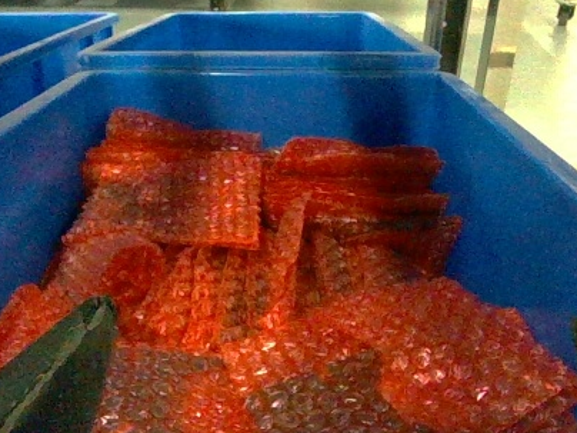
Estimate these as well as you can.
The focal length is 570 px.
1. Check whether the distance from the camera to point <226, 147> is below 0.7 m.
Yes
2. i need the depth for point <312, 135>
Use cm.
55.1
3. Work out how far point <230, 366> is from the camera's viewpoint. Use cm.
28.1
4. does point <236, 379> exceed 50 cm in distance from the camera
No
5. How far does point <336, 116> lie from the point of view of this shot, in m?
0.544
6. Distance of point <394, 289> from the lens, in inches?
12.3
